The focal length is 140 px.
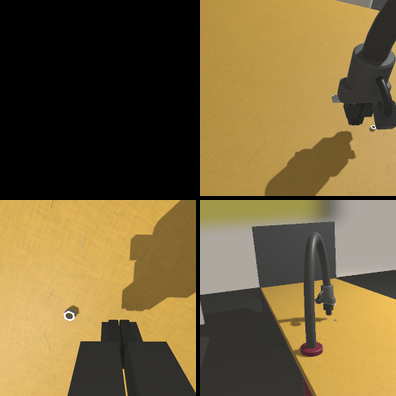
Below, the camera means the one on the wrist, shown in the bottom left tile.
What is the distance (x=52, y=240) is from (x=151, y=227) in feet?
0.244

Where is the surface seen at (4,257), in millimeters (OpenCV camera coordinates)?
(-75, -33, 118)

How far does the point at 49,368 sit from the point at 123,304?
119mm

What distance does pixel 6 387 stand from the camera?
0.622ft

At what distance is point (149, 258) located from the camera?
0.357 ft

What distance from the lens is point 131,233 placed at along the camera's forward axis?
103mm

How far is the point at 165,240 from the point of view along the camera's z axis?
0.337 feet

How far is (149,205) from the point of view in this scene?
0.311 ft

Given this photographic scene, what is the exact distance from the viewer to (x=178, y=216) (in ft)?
0.314

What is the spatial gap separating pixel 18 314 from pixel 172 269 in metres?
0.146

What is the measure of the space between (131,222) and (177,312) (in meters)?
0.088

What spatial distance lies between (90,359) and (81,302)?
0.068 meters

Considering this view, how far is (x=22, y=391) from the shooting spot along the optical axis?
7.49 inches

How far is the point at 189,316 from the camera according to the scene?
0.127 meters

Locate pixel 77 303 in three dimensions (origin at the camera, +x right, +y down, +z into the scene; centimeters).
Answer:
(-1.8, 0.5, 13.0)

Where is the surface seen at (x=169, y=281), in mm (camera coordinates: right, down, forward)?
(60, -14, 115)

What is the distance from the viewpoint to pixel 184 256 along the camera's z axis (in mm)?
106

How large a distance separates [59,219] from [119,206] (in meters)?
0.043
